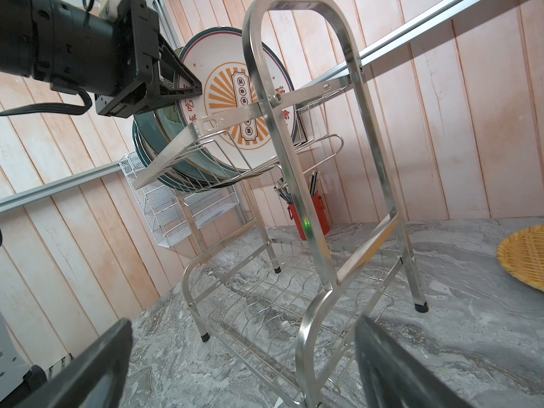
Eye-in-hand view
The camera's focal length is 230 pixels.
Prompt: If the dish rack at (279,303) is the reference, is the white sunburst plate at (211,54) farther from the camera or closer?
Response: Closer.

Prompt: Would the gripper be moving toward the dish rack at (279,303) if it shifted to the right? (yes/no)
Response: Yes.

Prompt: Horizontally speaking, would a leftward step take the gripper toward the white sunburst plate at (211,54)? (yes/no)
Response: Yes.

Prompt: For moving the dish rack at (279,303) to the white sunburst plate at (211,54), state the direction in the image: up or down.
Response: Up.

